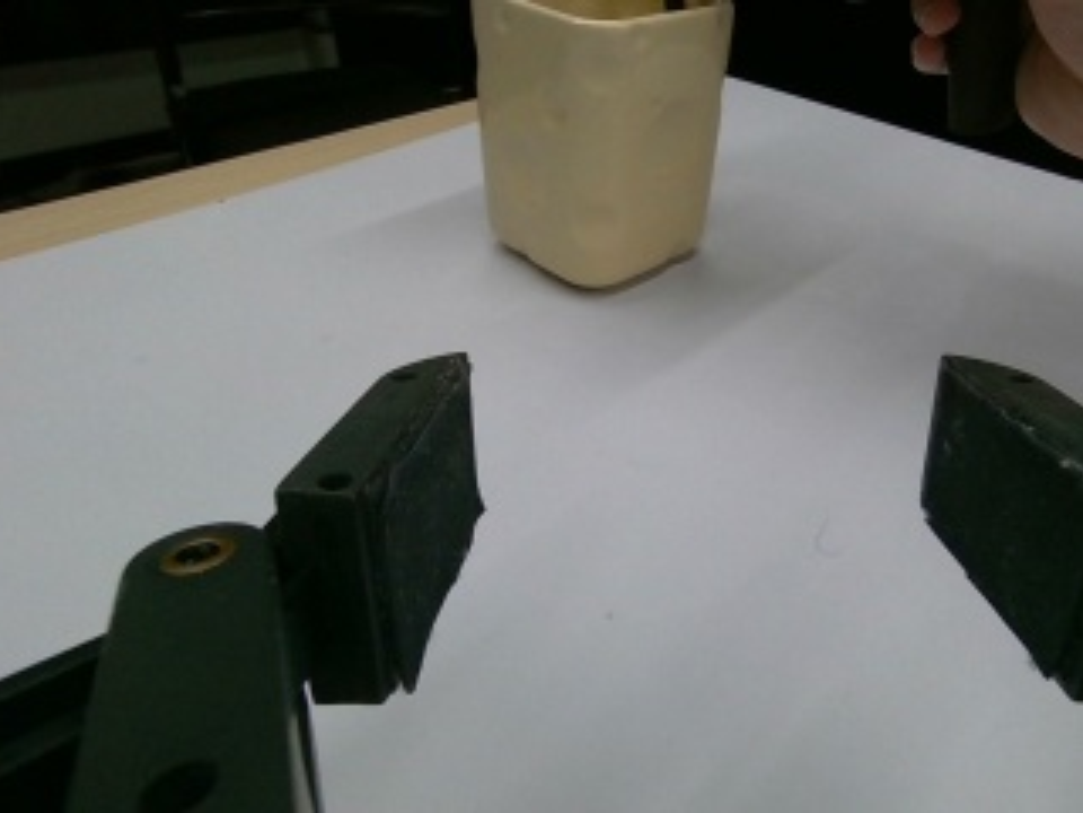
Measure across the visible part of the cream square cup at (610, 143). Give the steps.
Real span: about 9.7 cm
Edges: (482, 143), (715, 143)
Span in pixels = 715 - 482 = 233 px
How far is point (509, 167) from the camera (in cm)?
30.2
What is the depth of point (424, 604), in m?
0.08
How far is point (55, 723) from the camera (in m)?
0.06
